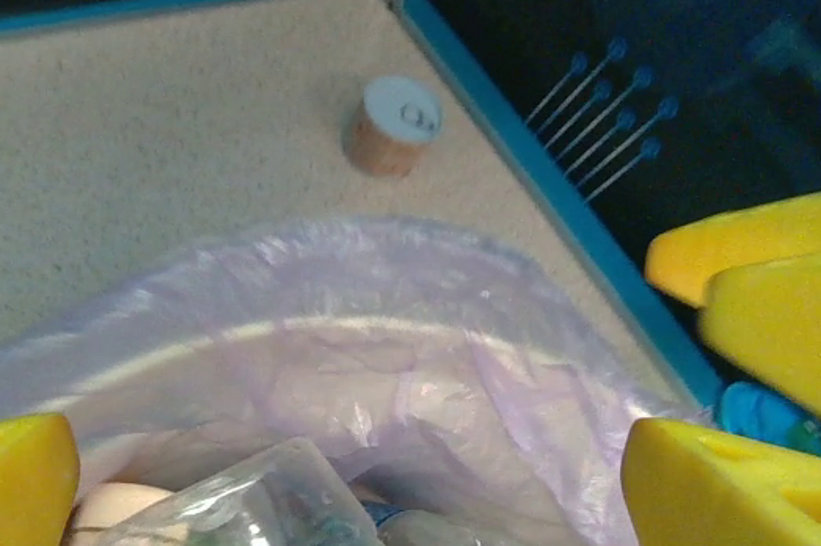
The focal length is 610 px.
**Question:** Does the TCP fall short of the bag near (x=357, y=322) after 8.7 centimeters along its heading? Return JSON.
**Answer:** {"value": false}

